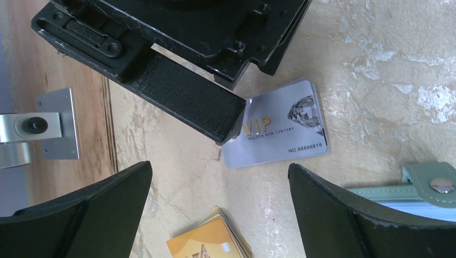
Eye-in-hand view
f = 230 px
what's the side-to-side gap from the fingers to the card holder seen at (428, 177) Right by 11.8 centimetres.
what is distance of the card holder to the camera 12.8 centimetres.
